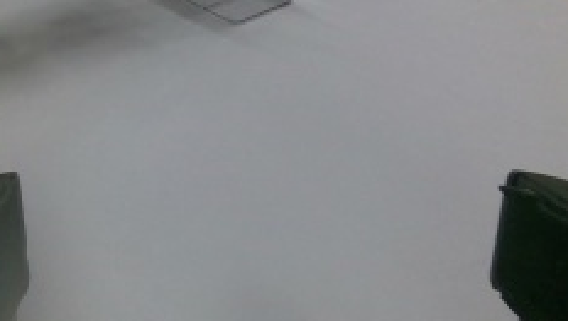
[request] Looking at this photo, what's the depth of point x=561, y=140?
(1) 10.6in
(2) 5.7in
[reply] 1
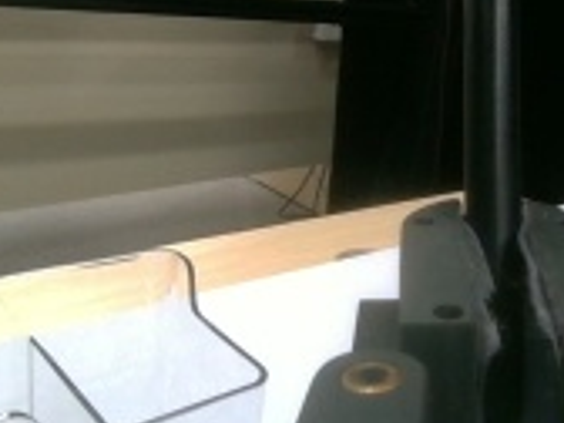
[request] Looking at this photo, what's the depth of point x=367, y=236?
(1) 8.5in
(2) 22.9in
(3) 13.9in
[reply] 2
